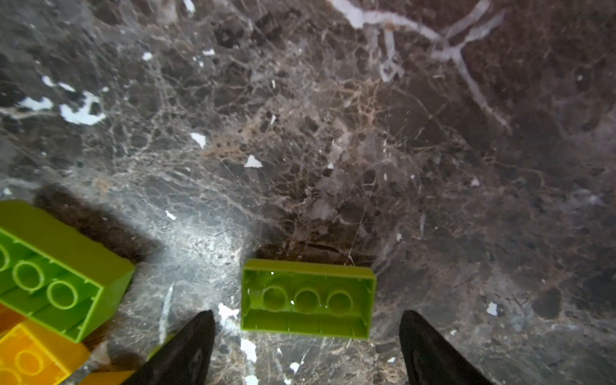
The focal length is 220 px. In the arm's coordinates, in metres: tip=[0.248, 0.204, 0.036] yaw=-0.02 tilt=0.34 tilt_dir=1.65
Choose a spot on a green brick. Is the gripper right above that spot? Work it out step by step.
Green brick: pixel (298, 297)
Going straight down, the gripper lands at: (304, 305)
Error right in the picture ≈ -0.003 m
Error up in the picture ≈ 0.003 m
Picture right, in the arm's axes = (cos(yaw), sin(yaw)) = (cos(-0.02), sin(-0.02)) = (1.000, -0.020)
Picture up, in the arm's axes = (-sin(yaw), cos(yaw)) = (0.020, 1.000)
Move = error right × picture right + error up × picture up = -0.003 × (1.000, -0.020) + 0.003 × (0.020, 1.000) = (-0.003, 0.003) m
Goal = tip + move = (0.248, 0.204) + (-0.003, 0.003) = (0.245, 0.207) m
Distance to move = √((-0.003)² + 0.003²) = 0.004 m
Lined up (within 0.02 m)? 0.004 < 0.02, so yes
